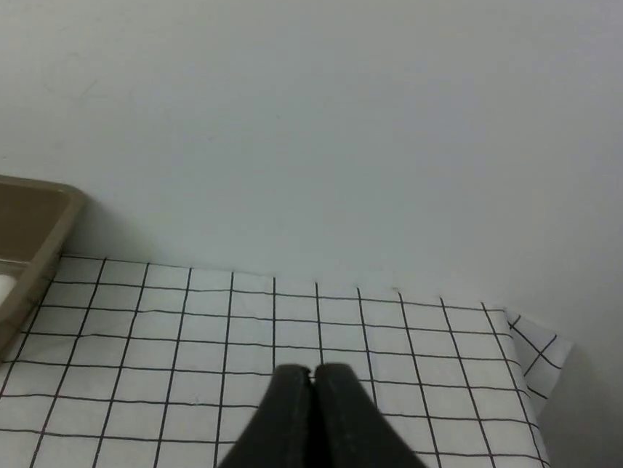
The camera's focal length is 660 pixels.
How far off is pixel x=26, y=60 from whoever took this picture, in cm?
~62.2cm
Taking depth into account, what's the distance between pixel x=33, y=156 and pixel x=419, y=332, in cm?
~44.8cm
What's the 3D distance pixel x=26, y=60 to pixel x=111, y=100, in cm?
~8.4cm
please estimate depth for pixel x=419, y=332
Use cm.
~71.8cm
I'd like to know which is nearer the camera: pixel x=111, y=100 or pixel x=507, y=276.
pixel x=111, y=100
